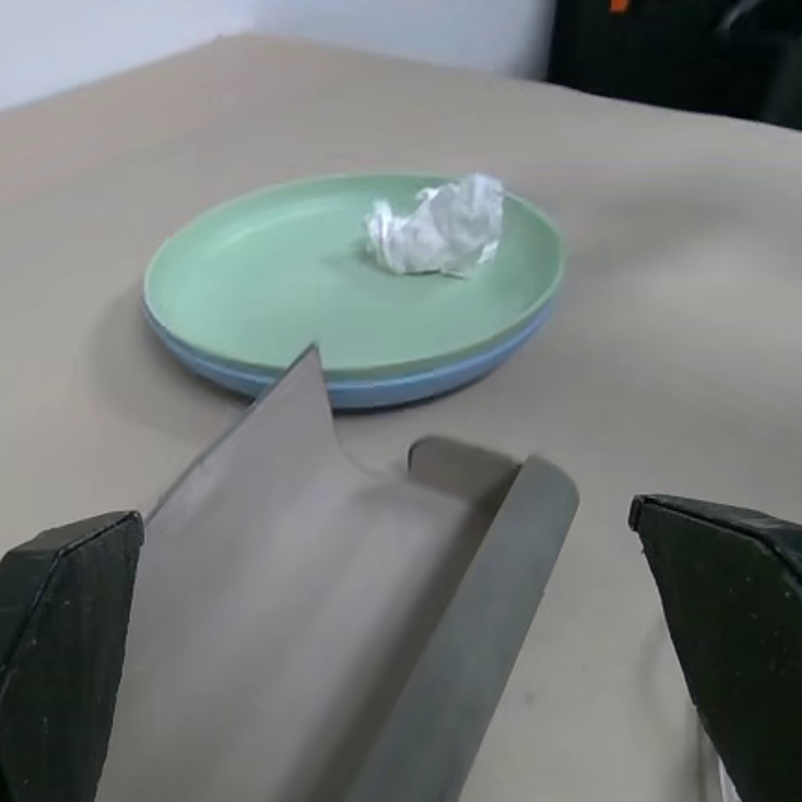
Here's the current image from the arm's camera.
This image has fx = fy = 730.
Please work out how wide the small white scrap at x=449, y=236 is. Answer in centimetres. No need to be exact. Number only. 4
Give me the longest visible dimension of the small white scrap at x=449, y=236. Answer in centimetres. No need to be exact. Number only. 7
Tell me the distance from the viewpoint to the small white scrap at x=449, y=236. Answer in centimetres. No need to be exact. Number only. 35
